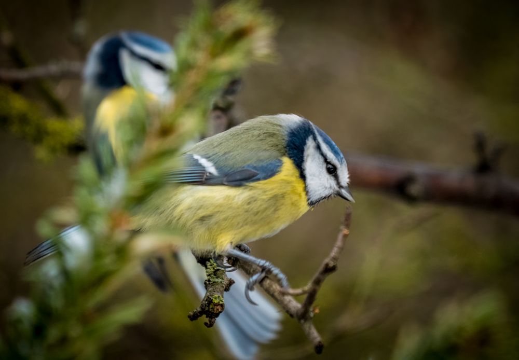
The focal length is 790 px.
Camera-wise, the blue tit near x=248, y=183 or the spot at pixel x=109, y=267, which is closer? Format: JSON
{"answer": "spot at pixel x=109, y=267"}
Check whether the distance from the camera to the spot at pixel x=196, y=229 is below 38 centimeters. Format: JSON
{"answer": true}
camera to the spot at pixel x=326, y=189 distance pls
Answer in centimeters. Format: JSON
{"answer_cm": 20.9}
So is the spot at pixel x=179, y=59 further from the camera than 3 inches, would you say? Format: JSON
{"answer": true}
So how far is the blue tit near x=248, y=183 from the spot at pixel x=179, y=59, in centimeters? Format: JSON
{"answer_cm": 7.8}
